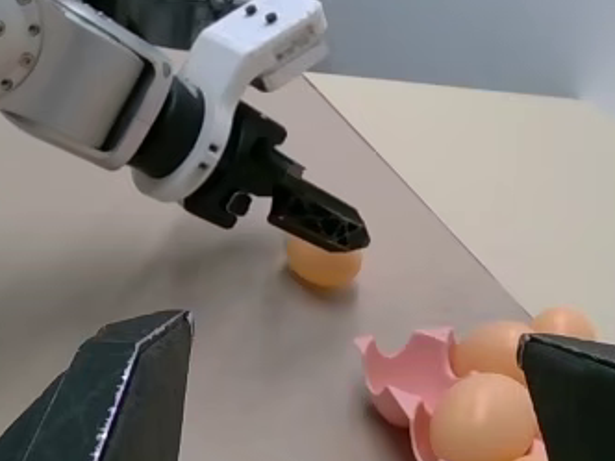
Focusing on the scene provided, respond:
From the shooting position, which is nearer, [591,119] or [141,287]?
[141,287]

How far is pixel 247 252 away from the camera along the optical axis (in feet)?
1.43

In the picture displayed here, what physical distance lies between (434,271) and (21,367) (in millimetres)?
262

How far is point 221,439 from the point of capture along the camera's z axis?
0.30 m

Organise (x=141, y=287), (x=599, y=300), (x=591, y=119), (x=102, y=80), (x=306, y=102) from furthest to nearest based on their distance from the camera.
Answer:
(x=591, y=119)
(x=306, y=102)
(x=599, y=300)
(x=141, y=287)
(x=102, y=80)

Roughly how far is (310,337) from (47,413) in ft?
1.05

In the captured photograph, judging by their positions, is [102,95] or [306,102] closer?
[102,95]

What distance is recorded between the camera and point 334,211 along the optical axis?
0.39 m

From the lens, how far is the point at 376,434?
0.33 metres

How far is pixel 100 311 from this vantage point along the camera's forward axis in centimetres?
35.5

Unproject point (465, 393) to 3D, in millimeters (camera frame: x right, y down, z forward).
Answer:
(66, 68, 297)

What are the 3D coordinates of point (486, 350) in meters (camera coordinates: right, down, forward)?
(0.085, 0.057, 0.343)

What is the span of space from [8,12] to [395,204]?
33.1 centimetres

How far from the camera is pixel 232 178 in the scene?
1.196 ft

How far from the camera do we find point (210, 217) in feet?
1.23

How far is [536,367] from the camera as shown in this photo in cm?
9.8

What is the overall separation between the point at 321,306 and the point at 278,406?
8.9 centimetres

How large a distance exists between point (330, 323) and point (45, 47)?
19.9 centimetres

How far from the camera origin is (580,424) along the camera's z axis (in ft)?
0.28

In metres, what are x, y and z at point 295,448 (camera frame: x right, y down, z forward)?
(-0.005, 0.095, 0.310)

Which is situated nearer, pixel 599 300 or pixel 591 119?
pixel 599 300

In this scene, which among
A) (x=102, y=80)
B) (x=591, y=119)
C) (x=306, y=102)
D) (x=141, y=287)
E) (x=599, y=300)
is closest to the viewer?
(x=102, y=80)
